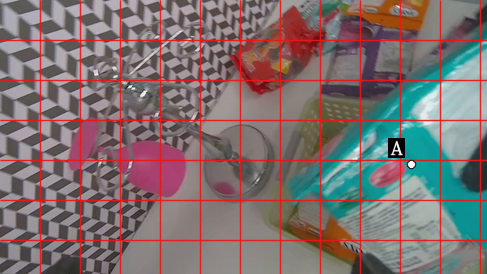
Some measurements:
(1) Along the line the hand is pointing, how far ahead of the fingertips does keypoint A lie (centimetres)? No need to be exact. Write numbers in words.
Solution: Seven centimetres
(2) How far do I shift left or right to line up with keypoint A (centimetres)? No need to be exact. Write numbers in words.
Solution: Right twelve centimetres
